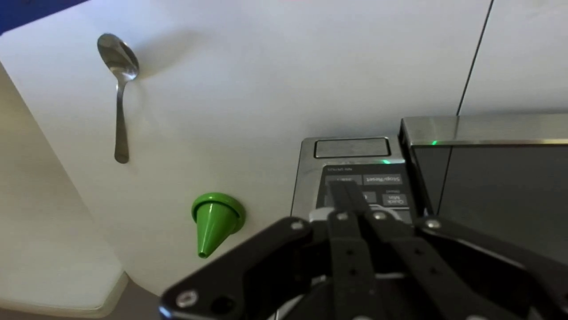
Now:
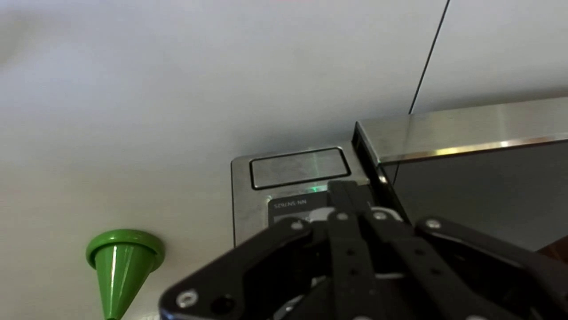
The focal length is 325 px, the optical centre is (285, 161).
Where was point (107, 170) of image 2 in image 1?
[217, 142]
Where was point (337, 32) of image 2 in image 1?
[390, 48]
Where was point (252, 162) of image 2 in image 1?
[317, 142]
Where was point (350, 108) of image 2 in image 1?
[401, 110]
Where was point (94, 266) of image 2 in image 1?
[195, 218]
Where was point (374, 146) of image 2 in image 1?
[410, 134]
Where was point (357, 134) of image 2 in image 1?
[402, 127]
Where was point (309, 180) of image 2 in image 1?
[357, 156]
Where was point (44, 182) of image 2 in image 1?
[177, 146]
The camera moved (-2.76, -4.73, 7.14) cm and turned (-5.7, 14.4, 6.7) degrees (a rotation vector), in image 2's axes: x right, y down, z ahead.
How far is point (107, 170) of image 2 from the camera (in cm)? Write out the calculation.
In image 1: (217, 142)
Lens distortion: small
Without the rotation = (217, 142) rotated by (5.7, -14.4, -6.7) degrees = (120, 120)
Disparity in y = 120 - 170 = -50 px
Pixels from centre = 120 - 161 = -41 px
Depth = (focal length × move down - pixels from centre × move ahead) / disparity = (325 × (-4.73) - (-41) × 7.14) / (-50) = (-1537.25 - (-292.74)) / (-50) = -1244.51 / (-50) = 24.9 cm
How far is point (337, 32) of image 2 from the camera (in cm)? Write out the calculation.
In image 1: (390, 48)
Lens distortion: small
Without the rotation = (390, 48) rotated by (5.7, -14.4, -6.7) degrees = (292, 9)
Disparity in x = 292 - 337 = -45 px
Pixels from centre = 292 - 285 = 7 px
Depth = (focal length × move right - pixels from centre × move ahead) / disparity = (325 × (-2.76) - 7 × 7.14) / (-45) = (-897 - 49.98) / (-45) = -946.98 / (-45) = 21.0 cm
